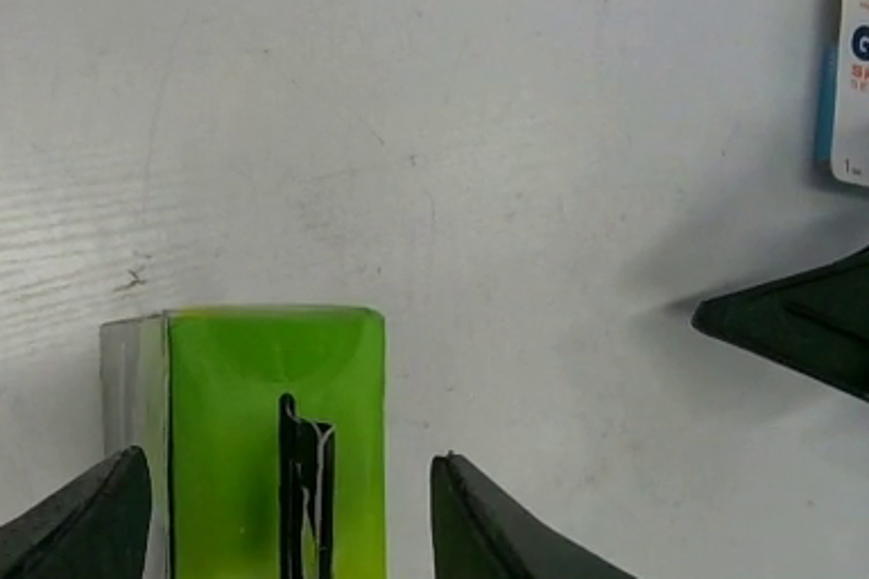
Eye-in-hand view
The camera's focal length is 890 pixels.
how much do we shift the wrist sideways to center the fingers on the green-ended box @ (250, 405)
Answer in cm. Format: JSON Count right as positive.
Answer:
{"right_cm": -1.1}
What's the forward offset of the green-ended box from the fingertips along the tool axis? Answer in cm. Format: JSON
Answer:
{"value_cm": 3.4}
